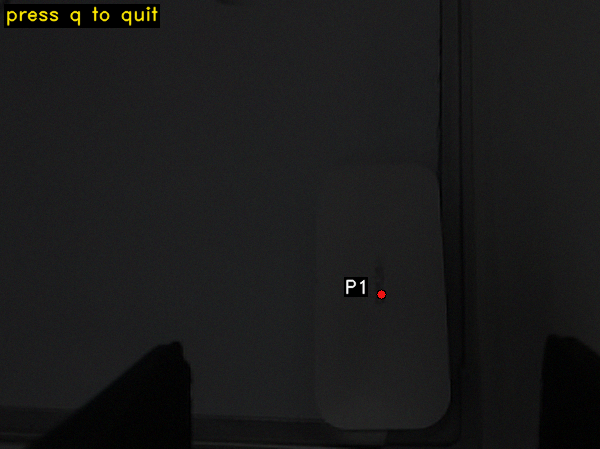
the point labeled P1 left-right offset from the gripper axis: 1.3 cm right
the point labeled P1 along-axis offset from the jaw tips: 19.0 cm
